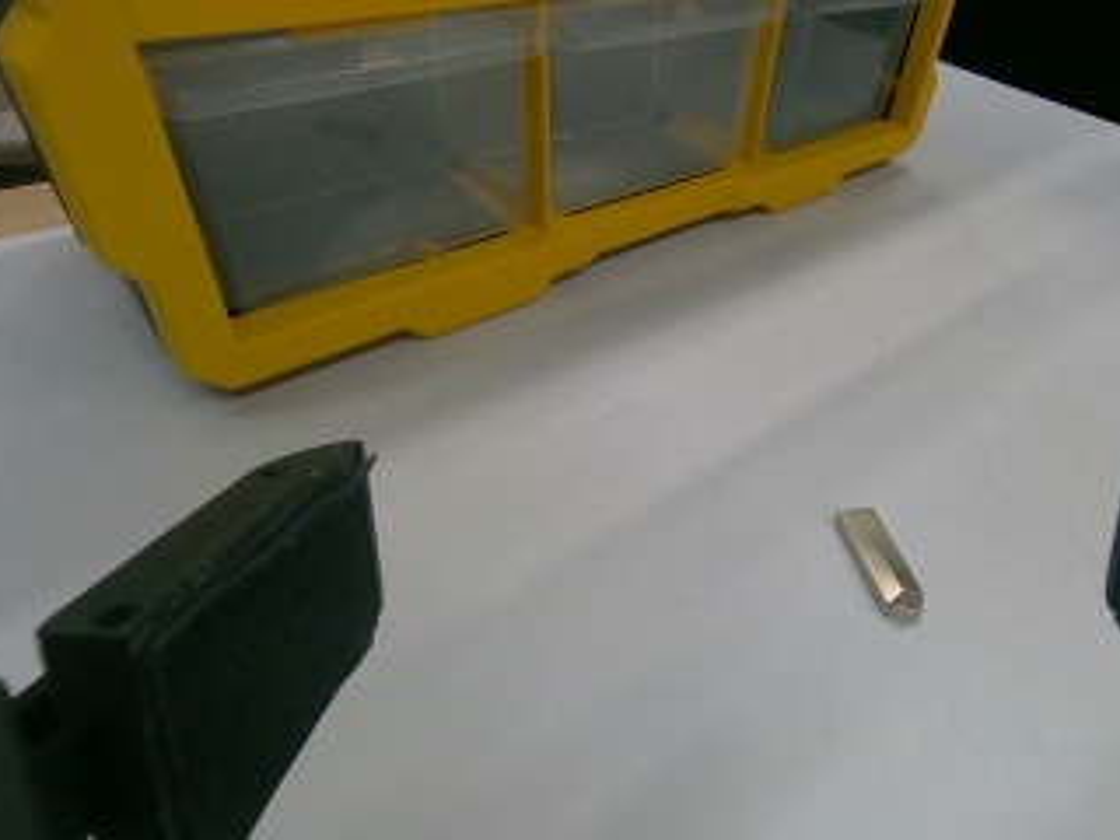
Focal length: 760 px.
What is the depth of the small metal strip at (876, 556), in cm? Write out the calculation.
Real size ≈ 3.7 cm
Opposite edges: (850, 511), (913, 620)
Size in pixels = sqrt((913 - 850)^2 + (620 - 511)^2) = 126 px
Distance from the camera = focal length * real size / size in pixels = 760 * 3.7 / 126 = 22.3 cm
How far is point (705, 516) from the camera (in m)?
0.23
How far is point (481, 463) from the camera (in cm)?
23.7
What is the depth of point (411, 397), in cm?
25.7
